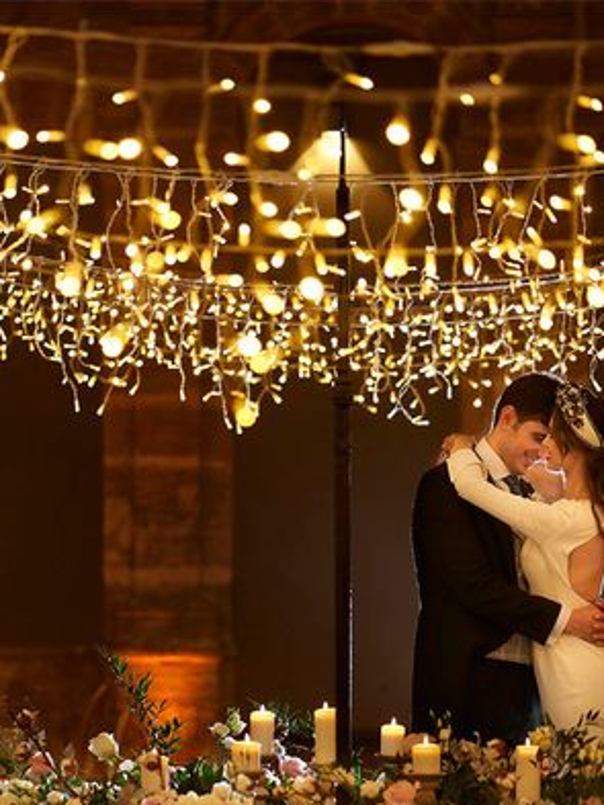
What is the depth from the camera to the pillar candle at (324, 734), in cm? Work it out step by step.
Edges: (325, 702), (324, 765)
Actual size across the line of sight ≈ 13.6 cm
Size in pixels = sqrt((325 - 324)^2 + (765 - 702)^2) = 63 px
Focal length ≈ 2480 px
Depth = focal length * actual size / size in pixels = 2480 * 13.6 / 63 = 535.4 cm
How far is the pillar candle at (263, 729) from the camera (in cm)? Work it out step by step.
Edges: (263, 707), (263, 756)
Actual size across the line of sight ≈ 10.8 cm
Size in pixels = 756 - 707 = 49 px
Depth = focal length * actual size / size in pixels = 2480 * 10.8 / 49 = 546.6 cm
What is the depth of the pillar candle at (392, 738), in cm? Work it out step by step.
Edges: (393, 718), (391, 758)
Actual size across the line of sight ≈ 8.6 cm
Size in pixels = sqrt((393 - 391)^2 + (758 - 718)^2) = 40 px
Depth = focal length * actual size / size in pixels = 2480 * 8.6 / 40 = 533.2 cm
